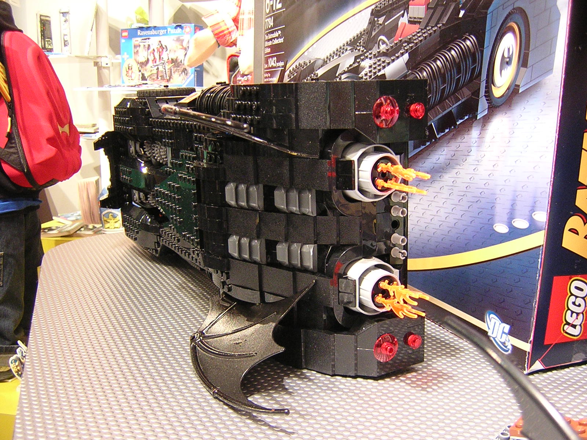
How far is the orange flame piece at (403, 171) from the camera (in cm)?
30.0
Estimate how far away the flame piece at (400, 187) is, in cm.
30.2
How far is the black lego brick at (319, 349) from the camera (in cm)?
34.7
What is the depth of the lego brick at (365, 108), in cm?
31.4
